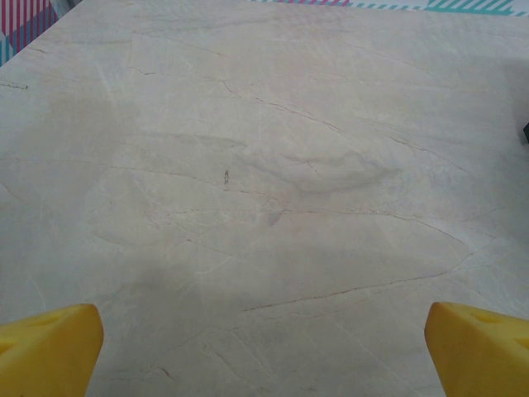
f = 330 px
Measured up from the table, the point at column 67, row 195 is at 0.0 cm.
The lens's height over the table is 14.8 cm.
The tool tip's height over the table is 5.3 cm.
